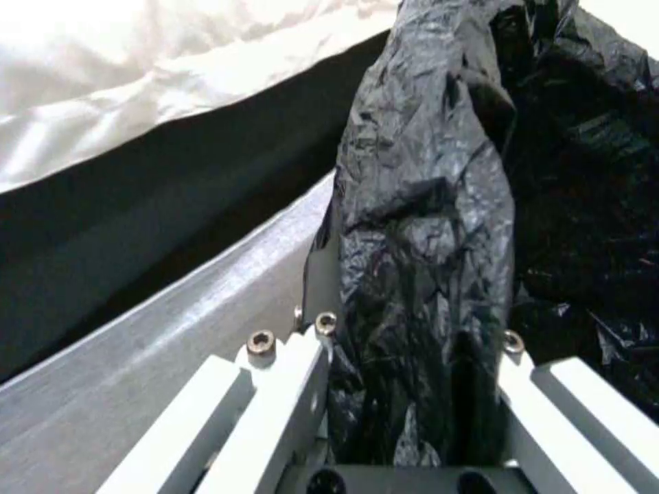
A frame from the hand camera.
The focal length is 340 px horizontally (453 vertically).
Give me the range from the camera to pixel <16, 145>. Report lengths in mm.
177 millimetres.
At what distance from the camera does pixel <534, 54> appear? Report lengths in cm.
14.9 centimetres.
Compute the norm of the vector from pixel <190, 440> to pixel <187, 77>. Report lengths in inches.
9.1 inches.
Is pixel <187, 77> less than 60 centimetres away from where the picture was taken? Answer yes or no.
Yes.
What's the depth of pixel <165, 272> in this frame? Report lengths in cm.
33.7 centimetres.
